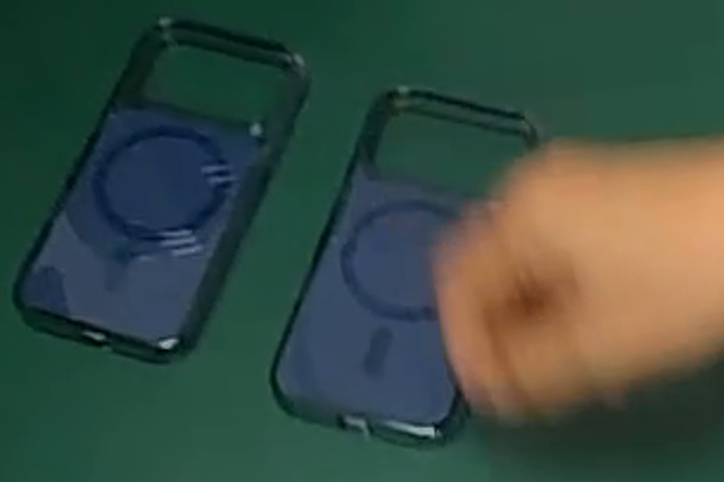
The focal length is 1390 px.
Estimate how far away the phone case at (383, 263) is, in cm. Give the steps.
Endpoints: (446, 95), (358, 432)
Physical size ~ 13.9 cm
Size in the image = sqrt((446 - 358)**2 + (432 - 95)**2) = 348 px
Distance = focal length * physical size / size in the image = 1390 * 13.9 / 348 = 55.5 cm
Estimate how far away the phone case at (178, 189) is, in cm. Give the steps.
Endpoints: (239, 31), (89, 345)
Physical size ~ 14.2 cm
Size in the image = sqrt((239 - 89)**2 + (345 - 31)**2) = 348 px
Distance = focal length * physical size / size in the image = 1390 * 14.2 / 348 = 56.7 cm
